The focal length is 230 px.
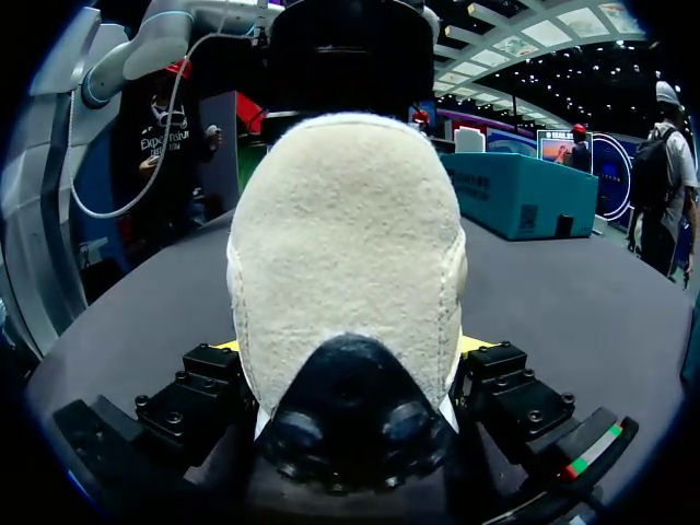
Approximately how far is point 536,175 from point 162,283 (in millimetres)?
557

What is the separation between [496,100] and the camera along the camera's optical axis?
187.23 inches

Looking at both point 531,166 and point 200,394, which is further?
point 531,166

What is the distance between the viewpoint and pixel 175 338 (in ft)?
0.435

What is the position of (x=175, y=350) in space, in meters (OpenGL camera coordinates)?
(-0.133, -0.073, -0.121)

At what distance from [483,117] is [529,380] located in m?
7.313

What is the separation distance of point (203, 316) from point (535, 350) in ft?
0.855

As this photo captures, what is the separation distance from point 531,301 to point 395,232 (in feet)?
0.642

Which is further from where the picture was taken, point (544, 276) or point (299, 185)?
point (544, 276)

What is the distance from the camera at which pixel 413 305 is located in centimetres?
5.8

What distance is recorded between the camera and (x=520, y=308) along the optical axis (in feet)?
0.524

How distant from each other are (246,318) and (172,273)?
0.901ft

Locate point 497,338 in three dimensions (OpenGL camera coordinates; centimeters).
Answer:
(10.0, -6.1, -13.4)

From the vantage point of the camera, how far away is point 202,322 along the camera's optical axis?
157 mm

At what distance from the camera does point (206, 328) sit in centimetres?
14.9

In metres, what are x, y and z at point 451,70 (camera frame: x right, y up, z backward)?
(2.633, 4.984, -4.508)

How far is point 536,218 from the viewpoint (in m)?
0.301

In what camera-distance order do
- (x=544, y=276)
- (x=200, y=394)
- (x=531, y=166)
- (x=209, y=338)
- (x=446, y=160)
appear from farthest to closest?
(x=446, y=160) → (x=531, y=166) → (x=544, y=276) → (x=209, y=338) → (x=200, y=394)

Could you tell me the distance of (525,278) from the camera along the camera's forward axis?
20.6cm

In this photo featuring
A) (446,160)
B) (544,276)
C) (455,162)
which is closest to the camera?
(544,276)

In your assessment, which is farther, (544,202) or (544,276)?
(544,202)

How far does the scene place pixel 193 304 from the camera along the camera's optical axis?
178 millimetres
